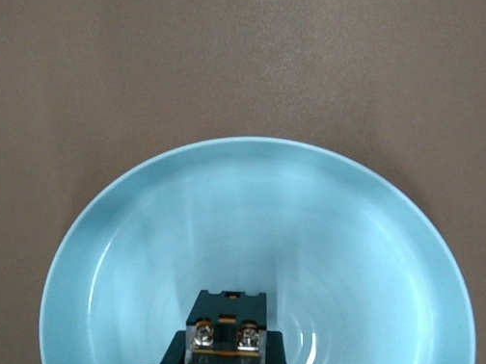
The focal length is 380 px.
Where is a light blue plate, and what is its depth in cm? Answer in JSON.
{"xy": [284, 220], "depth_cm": 16.5}
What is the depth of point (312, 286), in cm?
17.0
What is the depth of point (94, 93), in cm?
16.3
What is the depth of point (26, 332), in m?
0.185
